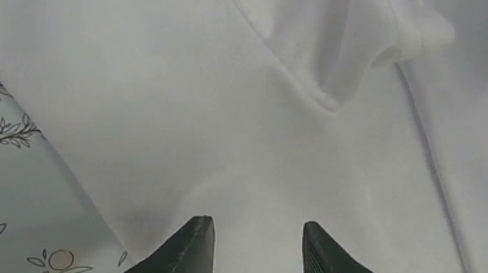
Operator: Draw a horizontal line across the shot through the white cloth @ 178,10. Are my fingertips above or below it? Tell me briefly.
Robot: The fingertips appear below the white cloth @ 178,10 in the shot.
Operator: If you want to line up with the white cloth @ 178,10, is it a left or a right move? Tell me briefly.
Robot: Going by the photo, left.
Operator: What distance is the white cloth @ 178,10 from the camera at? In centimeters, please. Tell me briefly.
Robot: About 16.1 centimetres.
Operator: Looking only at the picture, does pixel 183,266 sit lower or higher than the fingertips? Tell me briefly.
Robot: Pixel 183,266 is lower in the picture.
